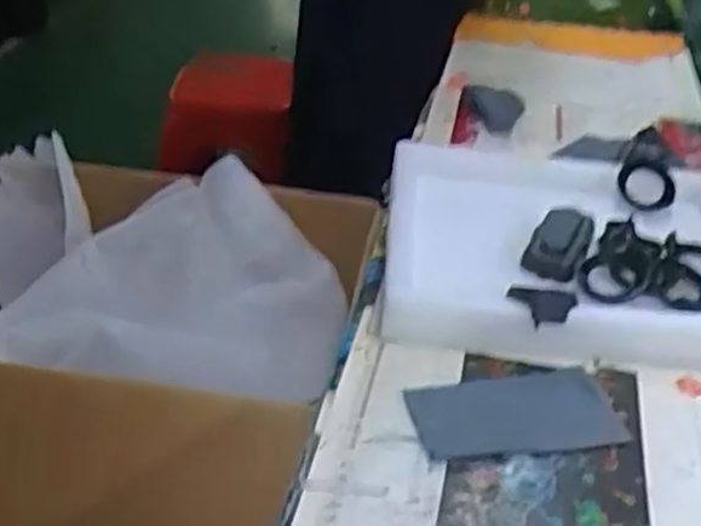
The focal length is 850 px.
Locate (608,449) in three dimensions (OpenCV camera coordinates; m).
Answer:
(0.197, 0.142, 0.652)

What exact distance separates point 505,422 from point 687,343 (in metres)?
0.183

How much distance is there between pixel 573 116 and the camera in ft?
3.687

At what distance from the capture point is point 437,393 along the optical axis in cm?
69.5

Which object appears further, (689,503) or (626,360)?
(626,360)

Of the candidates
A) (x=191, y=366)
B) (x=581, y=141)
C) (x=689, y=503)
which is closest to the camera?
(x=689, y=503)

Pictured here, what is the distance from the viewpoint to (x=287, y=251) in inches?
38.83

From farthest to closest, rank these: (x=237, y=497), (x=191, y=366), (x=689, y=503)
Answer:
(x=191, y=366) > (x=237, y=497) > (x=689, y=503)

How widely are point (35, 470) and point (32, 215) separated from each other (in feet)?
1.478

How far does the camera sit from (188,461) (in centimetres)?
73.4

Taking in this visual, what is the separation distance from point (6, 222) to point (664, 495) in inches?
34.32

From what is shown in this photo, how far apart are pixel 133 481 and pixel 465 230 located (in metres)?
0.432

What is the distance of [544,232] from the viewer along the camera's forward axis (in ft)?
2.713

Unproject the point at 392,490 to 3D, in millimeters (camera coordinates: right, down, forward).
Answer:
(30, 162, 608)

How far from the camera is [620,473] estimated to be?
634 millimetres

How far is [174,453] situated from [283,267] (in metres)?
0.302

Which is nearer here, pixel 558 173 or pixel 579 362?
pixel 579 362

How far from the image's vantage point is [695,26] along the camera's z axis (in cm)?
160.5

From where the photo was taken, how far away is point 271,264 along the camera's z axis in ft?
3.219

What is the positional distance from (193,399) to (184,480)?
0.231ft

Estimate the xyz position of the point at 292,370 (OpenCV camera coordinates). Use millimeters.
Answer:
(-64, 118, 937)

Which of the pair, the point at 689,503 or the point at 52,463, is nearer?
the point at 689,503

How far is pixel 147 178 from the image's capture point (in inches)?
42.34
